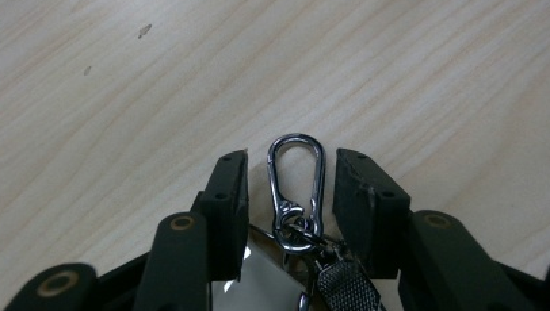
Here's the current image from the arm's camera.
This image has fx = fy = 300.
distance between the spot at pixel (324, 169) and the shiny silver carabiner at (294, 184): 1.3 cm.
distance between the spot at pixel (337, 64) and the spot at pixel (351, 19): 2.2 cm.
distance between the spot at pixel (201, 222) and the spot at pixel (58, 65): 13.1 cm.
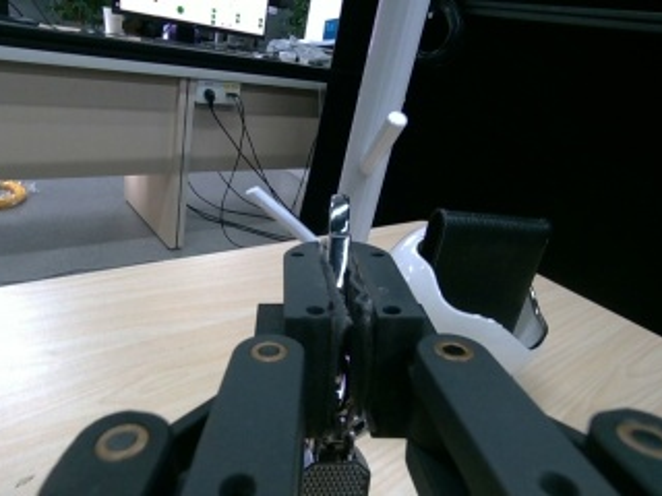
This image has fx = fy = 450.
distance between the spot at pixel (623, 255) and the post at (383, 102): 112.1 cm.
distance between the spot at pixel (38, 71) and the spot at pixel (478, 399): 153.5 cm.
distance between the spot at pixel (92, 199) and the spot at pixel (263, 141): 93.0 cm.
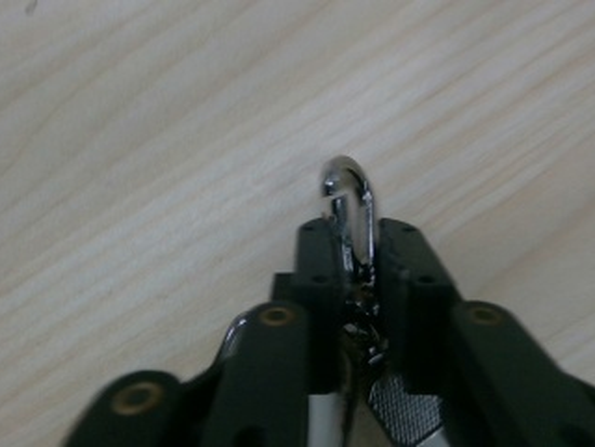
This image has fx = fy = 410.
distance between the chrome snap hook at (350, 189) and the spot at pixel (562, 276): 6.8 cm.
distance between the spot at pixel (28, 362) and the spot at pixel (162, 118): 7.9 cm.
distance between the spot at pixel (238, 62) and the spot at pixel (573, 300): 12.2 cm.
